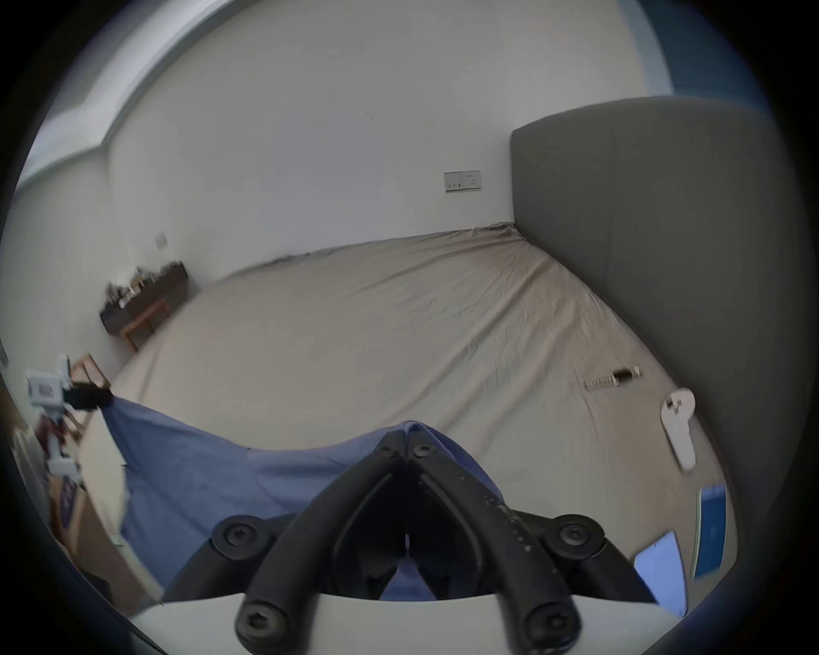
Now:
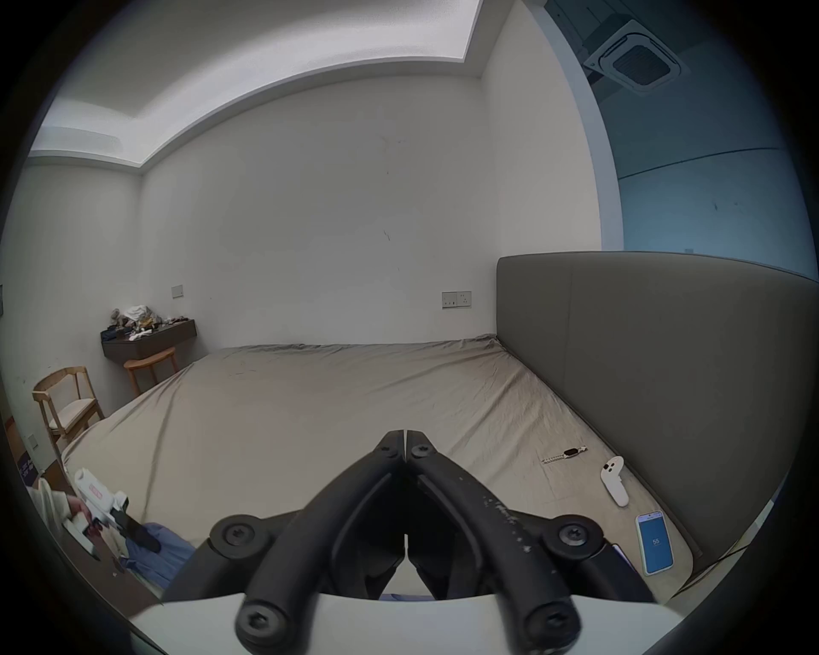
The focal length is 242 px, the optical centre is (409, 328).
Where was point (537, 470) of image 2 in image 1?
[576, 401]
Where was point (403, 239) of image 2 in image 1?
[389, 118]
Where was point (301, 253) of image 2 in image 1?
[274, 157]
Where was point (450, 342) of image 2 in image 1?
[458, 232]
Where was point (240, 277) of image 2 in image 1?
[216, 202]
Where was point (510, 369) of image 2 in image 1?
[532, 259]
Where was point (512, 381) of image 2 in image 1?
[535, 273]
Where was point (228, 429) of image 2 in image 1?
[199, 364]
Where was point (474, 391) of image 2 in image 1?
[486, 283]
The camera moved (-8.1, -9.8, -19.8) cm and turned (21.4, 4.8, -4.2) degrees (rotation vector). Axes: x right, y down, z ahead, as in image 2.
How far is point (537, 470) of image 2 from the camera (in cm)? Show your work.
Same point in image 1: (576, 401)
Lens distortion: too large to triangulate
Depth ~ 46.0 cm
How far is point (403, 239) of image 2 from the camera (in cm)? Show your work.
Same point in image 1: (389, 118)
Lens distortion: too large to triangulate
Depth ~ 133.7 cm
